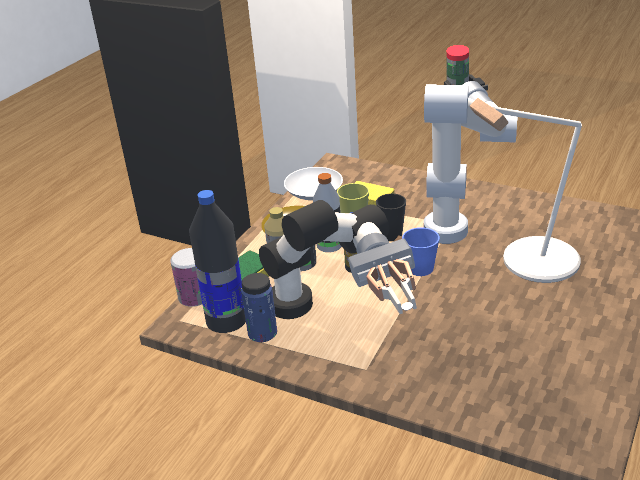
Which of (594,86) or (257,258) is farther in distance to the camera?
(594,86)

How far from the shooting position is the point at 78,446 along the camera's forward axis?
8.202ft

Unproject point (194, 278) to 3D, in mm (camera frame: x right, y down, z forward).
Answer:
(-268, 82, 1757)

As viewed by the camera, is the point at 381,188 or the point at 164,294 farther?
the point at 164,294

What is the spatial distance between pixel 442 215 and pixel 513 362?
0.448m

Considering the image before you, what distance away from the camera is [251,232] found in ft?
6.679

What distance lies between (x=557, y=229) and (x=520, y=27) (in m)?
3.579

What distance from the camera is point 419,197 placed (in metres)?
2.120

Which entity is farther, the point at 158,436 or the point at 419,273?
the point at 158,436

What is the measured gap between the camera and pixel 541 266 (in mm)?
1809

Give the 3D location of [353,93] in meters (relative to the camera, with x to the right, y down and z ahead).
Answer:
(0.133, -0.582, 3.273)

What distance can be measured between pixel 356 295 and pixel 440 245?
0.269 meters

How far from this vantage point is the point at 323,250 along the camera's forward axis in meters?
1.940

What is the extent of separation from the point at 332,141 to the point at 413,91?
4.199 ft

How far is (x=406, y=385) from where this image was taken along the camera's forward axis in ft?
5.105

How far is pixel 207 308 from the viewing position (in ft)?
5.563

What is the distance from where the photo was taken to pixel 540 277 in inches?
70.09

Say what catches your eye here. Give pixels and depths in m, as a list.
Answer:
- cup (422, 249): 1.782 m
